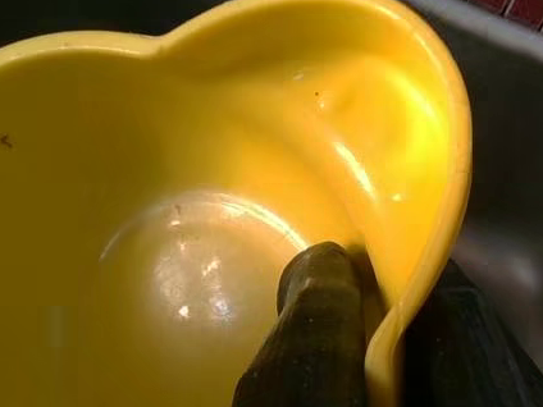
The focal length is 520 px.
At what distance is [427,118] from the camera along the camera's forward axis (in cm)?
7.4

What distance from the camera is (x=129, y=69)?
0.09 m

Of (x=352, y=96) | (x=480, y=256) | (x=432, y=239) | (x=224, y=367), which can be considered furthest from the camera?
(x=480, y=256)

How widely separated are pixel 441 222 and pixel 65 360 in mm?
95

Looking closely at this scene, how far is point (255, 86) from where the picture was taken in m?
0.09

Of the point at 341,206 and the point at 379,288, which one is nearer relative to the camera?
the point at 379,288

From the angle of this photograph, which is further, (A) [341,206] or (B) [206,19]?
(A) [341,206]

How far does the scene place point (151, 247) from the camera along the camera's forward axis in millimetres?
123

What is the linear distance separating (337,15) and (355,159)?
0.03 meters

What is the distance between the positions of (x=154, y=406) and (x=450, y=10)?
0.21 m

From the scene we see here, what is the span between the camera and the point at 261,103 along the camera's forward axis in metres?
0.10

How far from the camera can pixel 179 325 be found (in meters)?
0.12

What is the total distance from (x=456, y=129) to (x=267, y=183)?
0.186 ft

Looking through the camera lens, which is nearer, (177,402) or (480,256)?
(177,402)

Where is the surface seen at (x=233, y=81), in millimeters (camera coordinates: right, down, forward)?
(-6, -21, 93)

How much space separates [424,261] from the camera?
6.2 centimetres

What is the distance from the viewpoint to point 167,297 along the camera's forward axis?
0.392 ft

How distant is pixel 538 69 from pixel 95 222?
0.682 feet

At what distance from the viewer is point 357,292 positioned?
0.07 m

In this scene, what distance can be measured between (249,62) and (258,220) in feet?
0.14

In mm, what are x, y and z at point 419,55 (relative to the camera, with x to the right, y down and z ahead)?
(20, -20, 69)

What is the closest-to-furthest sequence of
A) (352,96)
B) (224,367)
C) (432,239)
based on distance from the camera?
(432,239) → (352,96) → (224,367)

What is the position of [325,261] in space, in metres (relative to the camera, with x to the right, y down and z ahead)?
(0.009, 0.010, 0.083)
